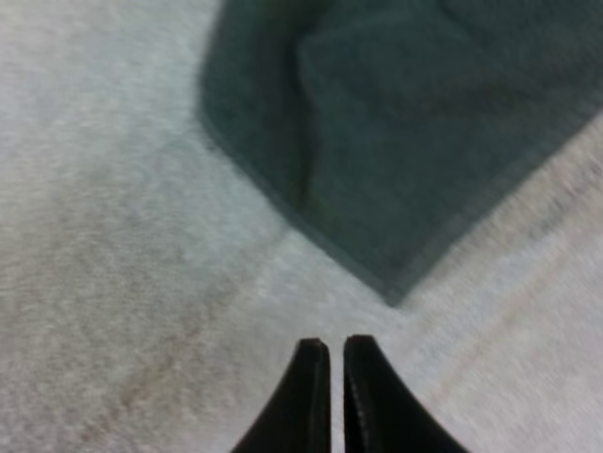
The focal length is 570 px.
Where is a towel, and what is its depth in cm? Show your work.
Position in the image: (415, 132)
Edge pixels: (228, 152), (551, 152)
Apparent size = 551 - 228 = 323 px
Physical size: about 18.7 cm
Depth = focal length * physical size / apparent size = 570 * 18.7 / 323 = 33.0 cm
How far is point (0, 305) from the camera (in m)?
0.31
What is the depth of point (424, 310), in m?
0.32
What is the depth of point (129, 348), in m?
0.31
